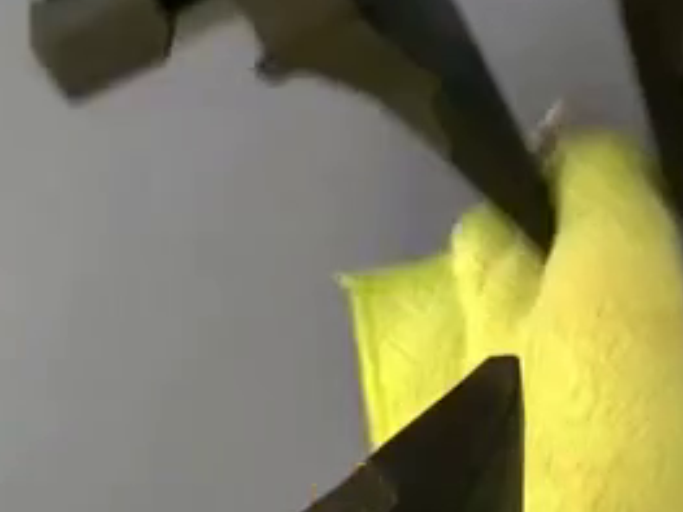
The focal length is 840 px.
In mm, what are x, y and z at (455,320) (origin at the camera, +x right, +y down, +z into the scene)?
(27, 15, 200)

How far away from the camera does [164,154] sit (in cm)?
30.6

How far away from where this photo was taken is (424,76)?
163mm

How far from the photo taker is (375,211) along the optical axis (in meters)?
0.234

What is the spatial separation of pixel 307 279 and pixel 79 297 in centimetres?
9.8

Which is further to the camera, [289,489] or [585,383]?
[289,489]

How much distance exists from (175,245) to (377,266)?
0.083m

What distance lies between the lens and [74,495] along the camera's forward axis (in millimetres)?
264

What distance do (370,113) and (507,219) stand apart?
86mm

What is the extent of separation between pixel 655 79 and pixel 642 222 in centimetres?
2.8

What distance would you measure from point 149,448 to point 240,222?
0.070m

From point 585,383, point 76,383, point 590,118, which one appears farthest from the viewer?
point 76,383

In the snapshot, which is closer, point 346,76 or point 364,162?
point 346,76

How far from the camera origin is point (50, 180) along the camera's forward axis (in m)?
0.345

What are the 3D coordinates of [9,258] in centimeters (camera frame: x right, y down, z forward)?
(-11.8, 0.1, 34.0)

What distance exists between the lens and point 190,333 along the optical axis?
0.261 m

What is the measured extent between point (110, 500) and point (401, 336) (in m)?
0.101

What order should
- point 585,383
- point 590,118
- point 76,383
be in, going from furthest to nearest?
point 76,383 > point 590,118 > point 585,383

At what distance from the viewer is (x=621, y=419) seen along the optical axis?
0.131 m

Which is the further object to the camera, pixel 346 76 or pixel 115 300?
pixel 115 300

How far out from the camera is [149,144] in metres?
0.315

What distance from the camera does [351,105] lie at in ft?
0.843

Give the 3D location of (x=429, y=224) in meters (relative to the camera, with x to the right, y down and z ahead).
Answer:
(0.024, -0.008, 0.221)
